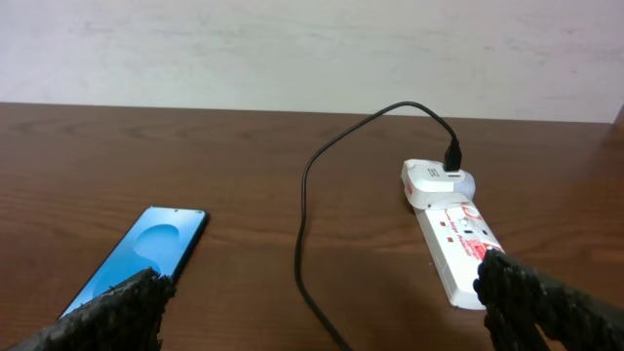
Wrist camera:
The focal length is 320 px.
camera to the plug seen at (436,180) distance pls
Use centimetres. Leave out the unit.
33.5

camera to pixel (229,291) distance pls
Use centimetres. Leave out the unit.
28.2

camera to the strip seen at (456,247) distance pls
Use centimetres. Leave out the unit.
30.1

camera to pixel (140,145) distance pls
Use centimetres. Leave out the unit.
49.2

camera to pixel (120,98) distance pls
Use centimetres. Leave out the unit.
60.8

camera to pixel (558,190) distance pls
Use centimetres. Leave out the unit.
42.0

